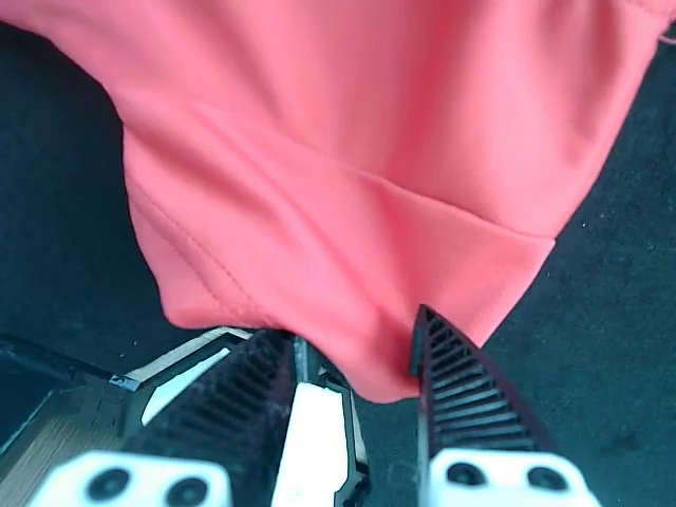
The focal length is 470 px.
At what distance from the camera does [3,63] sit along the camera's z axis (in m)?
0.185

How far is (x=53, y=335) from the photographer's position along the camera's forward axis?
0.770 ft

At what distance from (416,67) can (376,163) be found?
0.035 metres

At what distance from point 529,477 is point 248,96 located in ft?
0.451

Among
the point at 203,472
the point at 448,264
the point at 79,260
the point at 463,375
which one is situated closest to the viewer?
the point at 203,472

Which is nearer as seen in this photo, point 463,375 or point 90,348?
point 463,375

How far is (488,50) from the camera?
15.7cm

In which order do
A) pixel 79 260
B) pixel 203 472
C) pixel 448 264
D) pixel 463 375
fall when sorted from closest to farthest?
pixel 203 472, pixel 463 375, pixel 448 264, pixel 79 260

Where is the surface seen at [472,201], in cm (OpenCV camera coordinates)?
(4.3, -1.8, 16.2)

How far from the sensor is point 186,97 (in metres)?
0.155

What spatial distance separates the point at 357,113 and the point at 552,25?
2.82 inches

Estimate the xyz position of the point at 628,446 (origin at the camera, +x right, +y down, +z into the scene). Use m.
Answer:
(0.153, 0.105, 0.259)

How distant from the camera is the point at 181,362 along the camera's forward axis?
0.235m

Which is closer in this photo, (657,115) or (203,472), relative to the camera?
(203,472)

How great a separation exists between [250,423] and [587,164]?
145mm

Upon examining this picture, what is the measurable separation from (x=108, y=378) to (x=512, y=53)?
0.234m

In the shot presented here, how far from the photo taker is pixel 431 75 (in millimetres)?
163

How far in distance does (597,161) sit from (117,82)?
0.544ft

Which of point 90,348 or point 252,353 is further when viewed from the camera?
point 90,348

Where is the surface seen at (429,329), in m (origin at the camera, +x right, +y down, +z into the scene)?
(0.021, 0.020, 0.124)

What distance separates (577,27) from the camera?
6.38 inches

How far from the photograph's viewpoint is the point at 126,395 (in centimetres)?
24.4

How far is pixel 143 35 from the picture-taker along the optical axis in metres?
0.152
